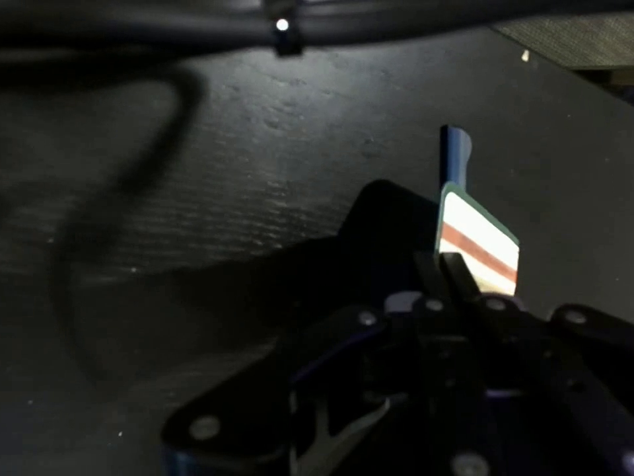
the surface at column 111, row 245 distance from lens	17 centimeters.
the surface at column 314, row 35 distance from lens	17 centimeters.
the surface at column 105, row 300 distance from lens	17 centimeters.
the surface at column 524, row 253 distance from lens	26 centimeters.
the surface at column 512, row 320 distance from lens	12 centimeters.
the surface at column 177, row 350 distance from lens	19 centimeters.
